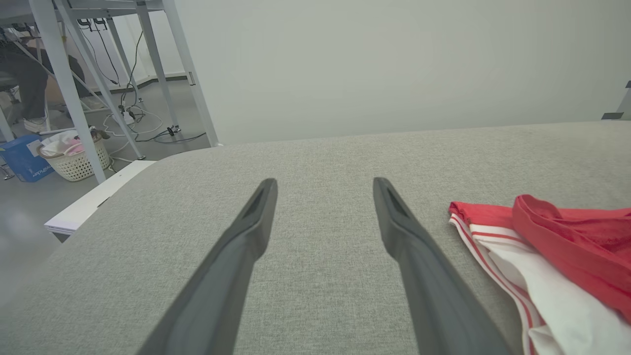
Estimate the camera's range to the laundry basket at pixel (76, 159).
About 1051 mm
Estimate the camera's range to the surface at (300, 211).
About 280 mm
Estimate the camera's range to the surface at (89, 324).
About 197 mm
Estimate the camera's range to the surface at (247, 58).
About 602 mm
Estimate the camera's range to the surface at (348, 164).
About 355 mm
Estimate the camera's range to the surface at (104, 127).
About 1713 mm
